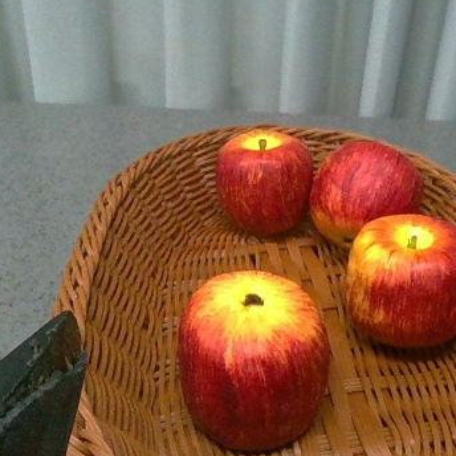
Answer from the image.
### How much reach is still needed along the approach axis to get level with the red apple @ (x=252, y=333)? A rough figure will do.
Looks like 8 cm.

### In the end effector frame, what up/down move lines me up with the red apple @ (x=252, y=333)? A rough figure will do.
Moving 8 cm down aligns it.

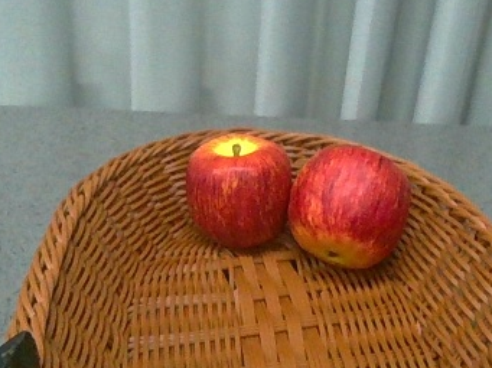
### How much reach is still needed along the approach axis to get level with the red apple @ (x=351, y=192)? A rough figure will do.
Looks like 21 cm.

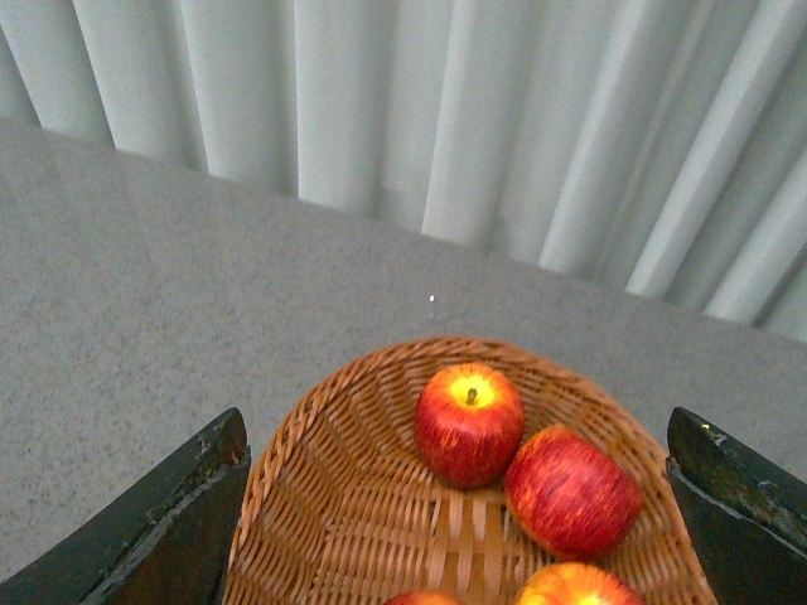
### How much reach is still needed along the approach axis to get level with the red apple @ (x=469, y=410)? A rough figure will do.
Looks like 15 cm.

